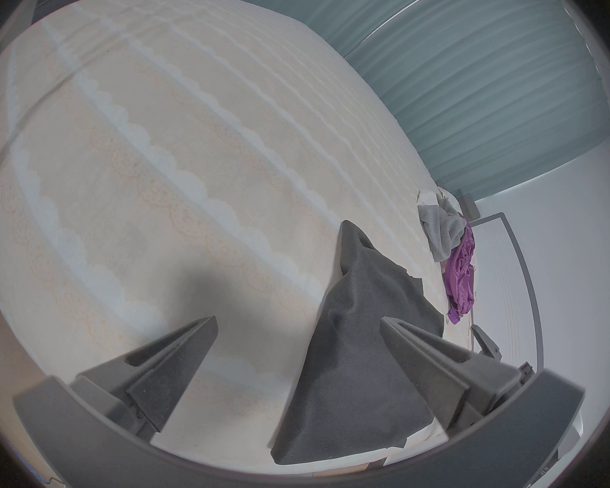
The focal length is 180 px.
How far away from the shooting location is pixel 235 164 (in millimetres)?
125

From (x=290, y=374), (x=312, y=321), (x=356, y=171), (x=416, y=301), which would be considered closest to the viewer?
(x=290, y=374)

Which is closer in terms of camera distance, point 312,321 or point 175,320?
point 175,320

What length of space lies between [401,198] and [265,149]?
33.3 centimetres

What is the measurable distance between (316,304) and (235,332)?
2.65 inches

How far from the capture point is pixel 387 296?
6.87 inches

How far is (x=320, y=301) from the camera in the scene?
144mm

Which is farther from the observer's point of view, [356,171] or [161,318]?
[356,171]

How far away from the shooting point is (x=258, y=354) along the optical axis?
0.329ft

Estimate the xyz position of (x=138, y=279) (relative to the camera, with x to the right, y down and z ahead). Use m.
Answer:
(-0.086, 0.020, 0.070)

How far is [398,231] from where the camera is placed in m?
0.29

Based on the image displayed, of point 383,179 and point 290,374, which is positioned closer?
point 290,374

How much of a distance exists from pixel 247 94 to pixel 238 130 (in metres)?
0.07

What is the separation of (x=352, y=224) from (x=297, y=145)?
0.348 ft

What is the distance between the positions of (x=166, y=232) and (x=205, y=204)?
0.101ft

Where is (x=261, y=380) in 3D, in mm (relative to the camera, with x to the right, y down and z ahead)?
(-27, 88, 96)

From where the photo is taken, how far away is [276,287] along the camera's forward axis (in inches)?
4.81

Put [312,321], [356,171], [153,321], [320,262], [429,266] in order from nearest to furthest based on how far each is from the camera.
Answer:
[153,321]
[312,321]
[320,262]
[356,171]
[429,266]

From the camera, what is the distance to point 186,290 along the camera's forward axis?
0.280 ft

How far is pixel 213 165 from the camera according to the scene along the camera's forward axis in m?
0.11

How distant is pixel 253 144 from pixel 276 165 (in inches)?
1.10

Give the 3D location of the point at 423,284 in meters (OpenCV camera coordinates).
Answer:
(0.240, 0.083, 0.318)

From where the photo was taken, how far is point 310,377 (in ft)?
0.34
